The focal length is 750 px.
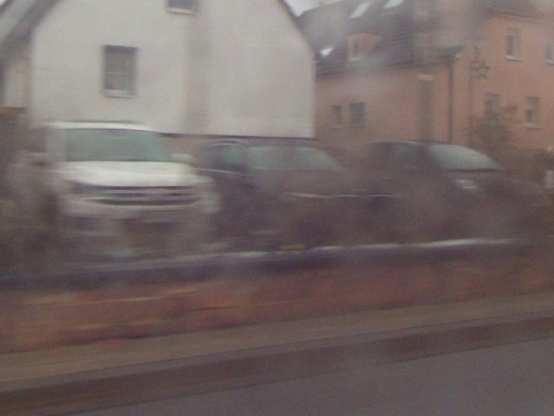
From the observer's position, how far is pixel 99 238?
6.31 meters

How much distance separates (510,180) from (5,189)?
4.95 meters

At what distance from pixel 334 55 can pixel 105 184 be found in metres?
29.6

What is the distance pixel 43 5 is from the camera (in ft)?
62.5

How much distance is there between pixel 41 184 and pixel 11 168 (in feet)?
0.82

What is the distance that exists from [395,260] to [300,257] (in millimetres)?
925

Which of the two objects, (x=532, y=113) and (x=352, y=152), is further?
(x=532, y=113)

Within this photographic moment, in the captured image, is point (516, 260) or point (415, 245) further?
point (516, 260)

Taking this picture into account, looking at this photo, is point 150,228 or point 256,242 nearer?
point 256,242

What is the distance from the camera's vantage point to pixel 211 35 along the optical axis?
21.3 metres

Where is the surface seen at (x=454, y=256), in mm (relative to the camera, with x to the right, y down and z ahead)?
(1515, 386, 6583)

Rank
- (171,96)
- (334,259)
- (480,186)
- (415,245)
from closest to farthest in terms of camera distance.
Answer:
1. (334,259)
2. (415,245)
3. (480,186)
4. (171,96)

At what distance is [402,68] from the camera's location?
3129 cm

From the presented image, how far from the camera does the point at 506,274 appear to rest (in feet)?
22.7

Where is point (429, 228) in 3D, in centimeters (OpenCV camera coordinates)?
(141, 18, 712)

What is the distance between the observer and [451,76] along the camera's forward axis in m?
29.0

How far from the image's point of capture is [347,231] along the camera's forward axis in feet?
21.4

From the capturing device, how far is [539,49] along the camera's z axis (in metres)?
31.5

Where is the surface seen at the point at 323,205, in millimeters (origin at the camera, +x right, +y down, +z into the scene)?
(419, -28, 6958)

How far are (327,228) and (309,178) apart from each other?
44 centimetres

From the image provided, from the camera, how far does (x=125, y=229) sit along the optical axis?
21.0ft

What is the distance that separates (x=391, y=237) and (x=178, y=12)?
51.3 ft

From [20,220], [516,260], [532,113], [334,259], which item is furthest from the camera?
[532,113]
